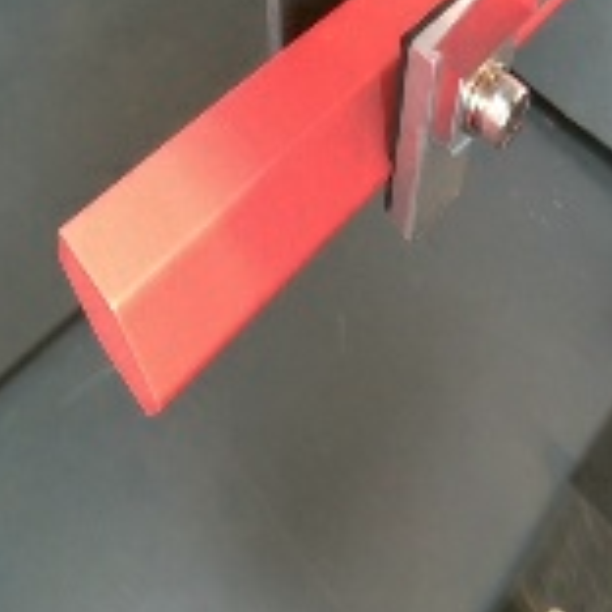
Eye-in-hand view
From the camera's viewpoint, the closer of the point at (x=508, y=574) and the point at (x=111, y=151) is the point at (x=508, y=574).
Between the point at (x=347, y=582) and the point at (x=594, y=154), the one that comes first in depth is the point at (x=347, y=582).
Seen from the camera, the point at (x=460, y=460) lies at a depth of 28.2 cm.
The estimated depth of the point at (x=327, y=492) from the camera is 27.6 cm.
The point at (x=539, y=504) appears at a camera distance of 27.4 cm.
